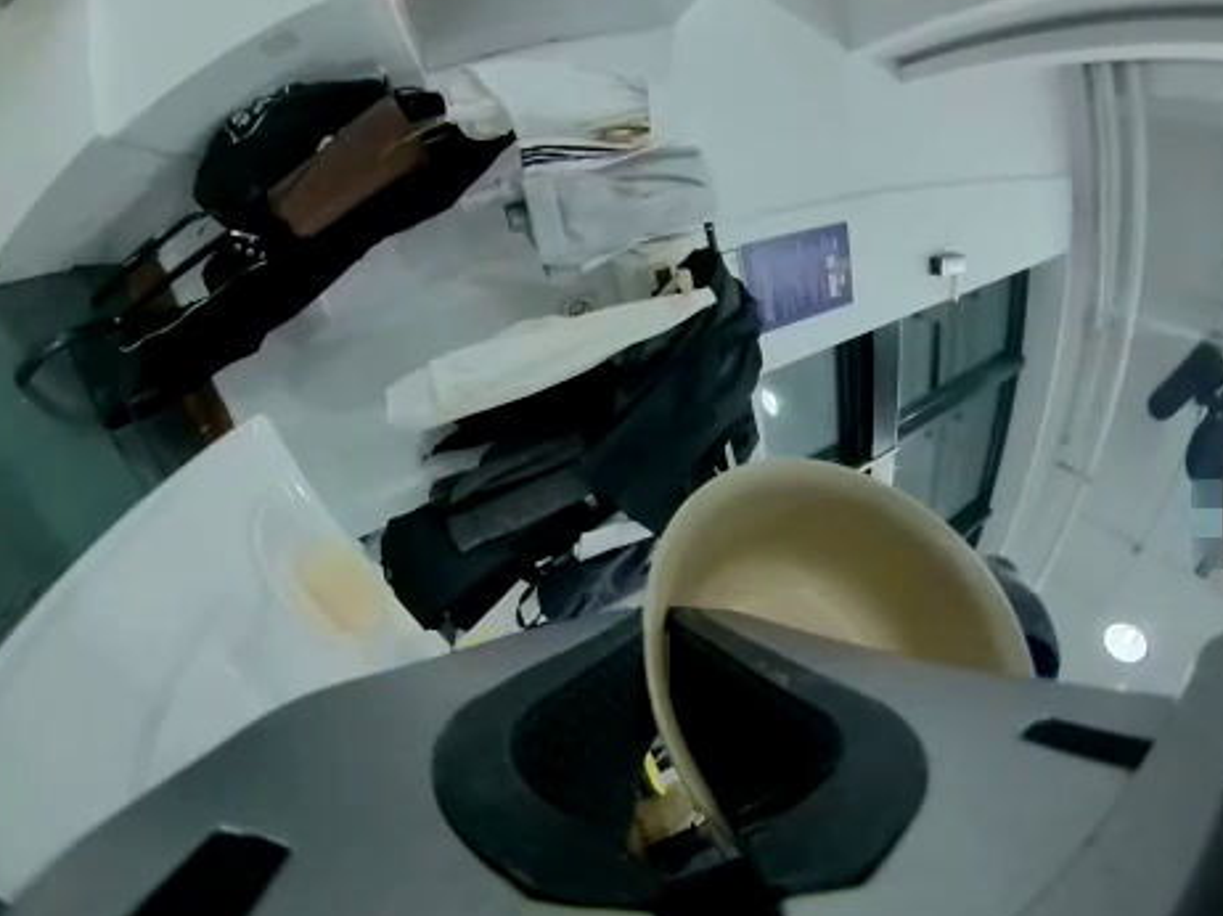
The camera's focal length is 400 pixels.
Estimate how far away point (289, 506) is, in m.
0.281
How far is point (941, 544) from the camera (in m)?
0.124
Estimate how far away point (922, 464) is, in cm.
268.6
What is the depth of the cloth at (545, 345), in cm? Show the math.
Actual size ≈ 11.8 cm
Endpoints: (535, 319), (560, 380)
Size in the image = √((560 - 535)² + (380 - 319)²) = 66 px
Depth = focal length · actual size / size in the image = 400 · 11.8 / 66 = 71.5 cm
